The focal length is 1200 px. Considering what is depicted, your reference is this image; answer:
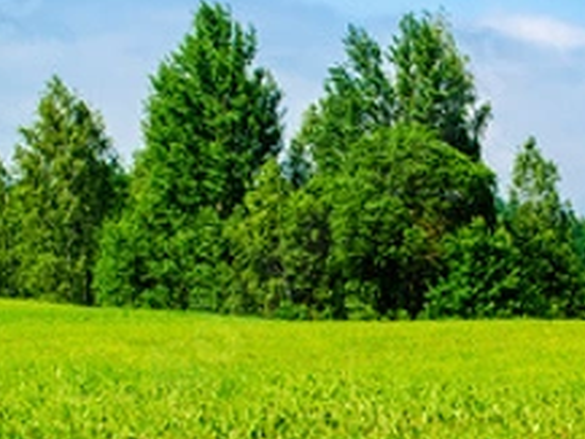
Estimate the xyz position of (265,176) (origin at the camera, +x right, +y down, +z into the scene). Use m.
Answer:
(-1.45, -2.38, 66.97)

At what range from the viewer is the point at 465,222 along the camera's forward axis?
64004 mm

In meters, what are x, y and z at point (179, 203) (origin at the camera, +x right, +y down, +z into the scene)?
(-6.77, -0.96, 73.17)

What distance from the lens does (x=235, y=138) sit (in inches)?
2882

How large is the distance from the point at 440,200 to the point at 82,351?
126 ft

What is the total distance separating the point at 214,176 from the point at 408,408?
189 ft

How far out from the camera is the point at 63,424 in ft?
45.8

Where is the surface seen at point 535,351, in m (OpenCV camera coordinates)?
(5.63, 3.07, 27.58)

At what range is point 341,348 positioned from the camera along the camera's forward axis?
2949cm

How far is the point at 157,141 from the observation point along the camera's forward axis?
74.0 meters

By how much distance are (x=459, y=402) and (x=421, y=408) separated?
0.99 m

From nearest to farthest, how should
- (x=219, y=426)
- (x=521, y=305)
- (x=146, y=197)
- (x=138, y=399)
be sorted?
(x=219, y=426)
(x=138, y=399)
(x=521, y=305)
(x=146, y=197)

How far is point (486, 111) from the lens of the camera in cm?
7430

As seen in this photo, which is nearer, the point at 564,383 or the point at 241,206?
the point at 564,383

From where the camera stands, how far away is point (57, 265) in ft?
264

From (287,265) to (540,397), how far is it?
4694 cm

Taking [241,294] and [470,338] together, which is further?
[241,294]

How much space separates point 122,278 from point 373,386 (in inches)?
2179

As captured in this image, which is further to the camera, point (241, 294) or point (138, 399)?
point (241, 294)

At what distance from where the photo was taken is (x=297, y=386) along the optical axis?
58.3 feet

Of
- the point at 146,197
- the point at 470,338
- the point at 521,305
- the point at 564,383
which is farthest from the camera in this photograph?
the point at 146,197

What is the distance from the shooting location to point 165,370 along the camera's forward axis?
69.5 ft

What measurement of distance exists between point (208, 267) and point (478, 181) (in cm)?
1570
